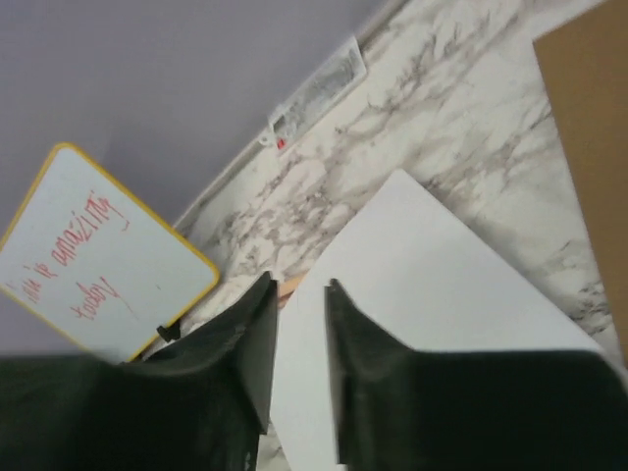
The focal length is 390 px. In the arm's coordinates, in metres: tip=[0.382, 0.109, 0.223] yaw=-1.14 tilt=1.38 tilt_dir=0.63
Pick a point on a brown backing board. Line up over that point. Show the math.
Brown backing board: pixel (583, 54)
Where the gripper would land: (512, 343)
Offset right in the picture ≈ 0.100 m
Offset up in the picture ≈ 0.202 m
Picture right, in the arm's axes = (cos(yaw), sin(yaw)) = (cos(-1.14), sin(-1.14)) = (0.418, -0.909)
Picture up, in the arm's axes = (-sin(yaw), cos(yaw)) = (0.909, 0.418)
Move = offset right × picture right + offset up × picture up = 0.100 × (0.418, -0.909) + 0.202 × (0.909, 0.418) = (0.225, -0.006) m
Goal = tip + move = (0.382, 0.109) + (0.225, -0.006) = (0.607, 0.103) m
Length of the move = √(0.225² + (-0.006)²) = 0.225 m
Lined up before the move (within 0.02 m)? 0.225 ≥ 0.02, so no
